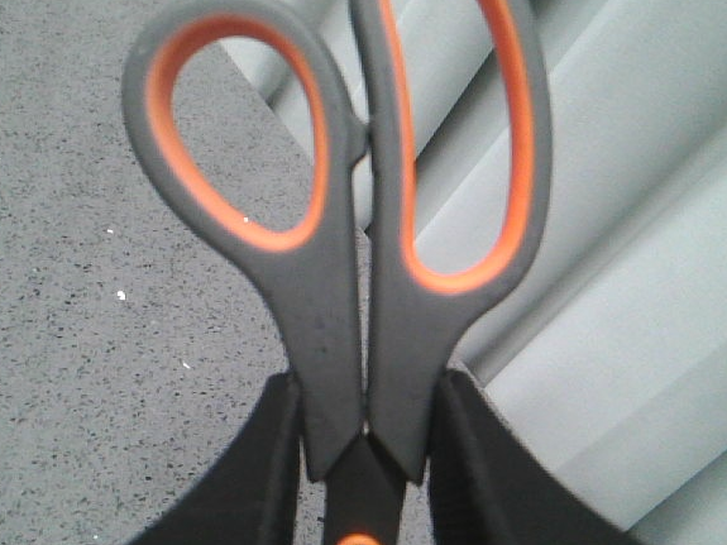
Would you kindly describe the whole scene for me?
A pair of dark grey scissors with orange-lined handle loops is in the foreground, with a dark gripper at the bottom of the view. Behind them, a speckled grey surface fills the left side, and pale, ridged or folded material runs diagonally across the right.

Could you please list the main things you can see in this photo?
Scissors, a dark gripper, a speckled grey surface and pale ridged material.

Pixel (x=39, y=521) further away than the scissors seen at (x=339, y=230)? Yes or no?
Yes.

